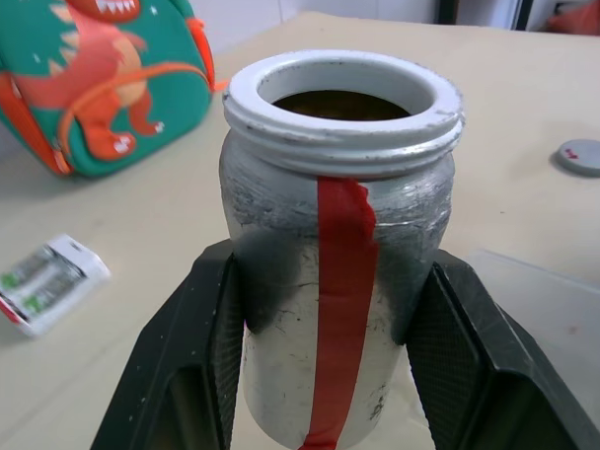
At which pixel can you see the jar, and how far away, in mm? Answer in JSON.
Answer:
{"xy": [339, 273], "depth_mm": 66}

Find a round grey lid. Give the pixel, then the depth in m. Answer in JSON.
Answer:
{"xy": [583, 158], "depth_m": 0.352}

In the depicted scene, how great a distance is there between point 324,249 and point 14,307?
1.086 feet

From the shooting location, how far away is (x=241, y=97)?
6.5cm

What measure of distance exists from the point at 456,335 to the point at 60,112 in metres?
0.467

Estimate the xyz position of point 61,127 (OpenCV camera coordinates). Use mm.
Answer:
(-257, -105, 415)

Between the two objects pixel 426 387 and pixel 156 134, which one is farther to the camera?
pixel 156 134

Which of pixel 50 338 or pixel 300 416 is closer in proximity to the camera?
pixel 300 416

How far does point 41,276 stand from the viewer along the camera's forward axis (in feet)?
1.040

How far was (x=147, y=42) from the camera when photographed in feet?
1.493

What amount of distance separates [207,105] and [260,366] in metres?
0.490

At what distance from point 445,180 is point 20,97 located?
0.476 meters

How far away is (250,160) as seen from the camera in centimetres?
6.4

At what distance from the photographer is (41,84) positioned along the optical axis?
397 millimetres

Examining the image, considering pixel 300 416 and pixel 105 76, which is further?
pixel 105 76

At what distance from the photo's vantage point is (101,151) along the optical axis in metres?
0.438

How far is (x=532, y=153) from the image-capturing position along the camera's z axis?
0.380 meters

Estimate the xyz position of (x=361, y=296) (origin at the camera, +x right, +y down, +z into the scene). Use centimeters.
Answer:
(1.1, 1.3, 6.9)

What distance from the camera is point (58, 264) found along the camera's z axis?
324 millimetres
